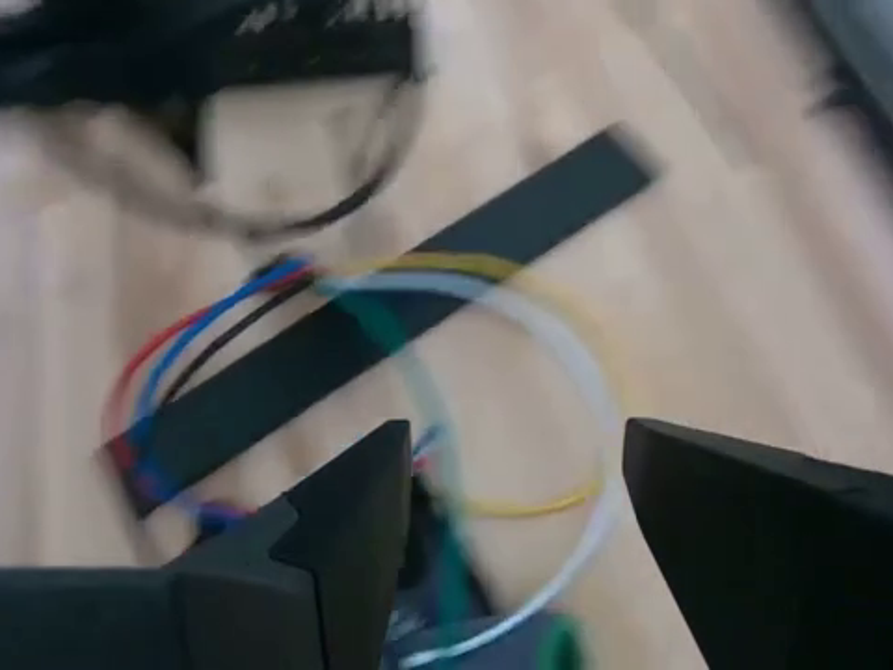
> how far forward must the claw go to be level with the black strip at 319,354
0.251 m
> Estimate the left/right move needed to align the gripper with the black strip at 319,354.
0.099 m to the left
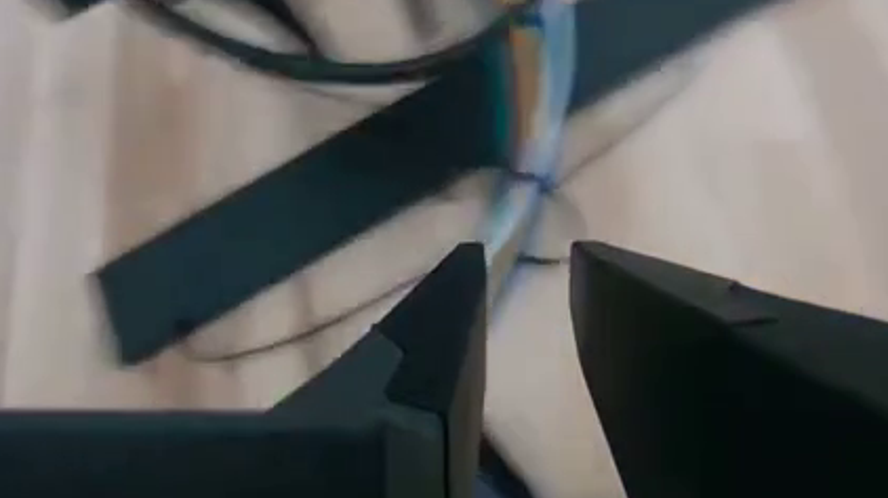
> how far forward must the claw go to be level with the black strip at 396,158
0.208 m
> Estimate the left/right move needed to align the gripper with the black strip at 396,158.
0.042 m to the left
